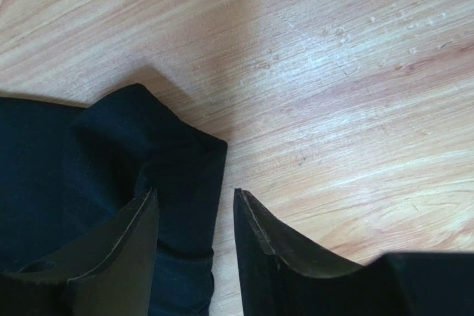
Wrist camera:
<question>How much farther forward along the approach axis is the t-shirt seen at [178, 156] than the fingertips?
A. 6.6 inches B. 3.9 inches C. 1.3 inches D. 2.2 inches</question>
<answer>C.</answer>
